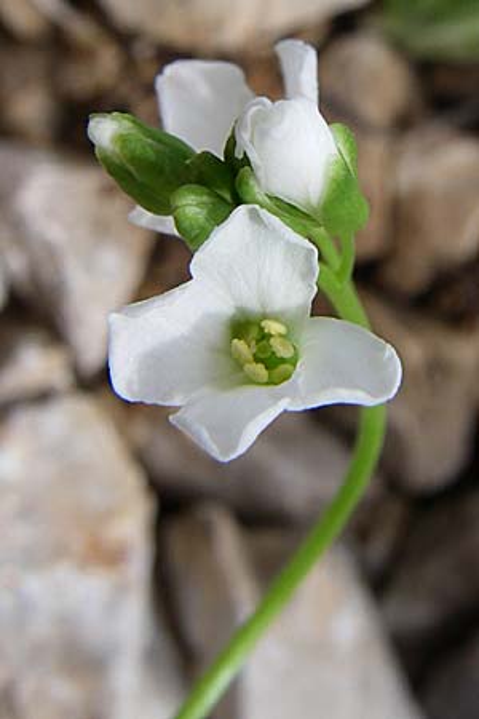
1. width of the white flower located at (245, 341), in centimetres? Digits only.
1.1
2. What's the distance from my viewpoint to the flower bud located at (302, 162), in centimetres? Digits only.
8.2
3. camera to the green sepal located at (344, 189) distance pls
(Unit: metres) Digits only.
0.084
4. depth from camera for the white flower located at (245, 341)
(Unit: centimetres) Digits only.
8.6
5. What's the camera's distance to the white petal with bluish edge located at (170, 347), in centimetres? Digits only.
8.4
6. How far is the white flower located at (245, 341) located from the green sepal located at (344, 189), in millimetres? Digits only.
8
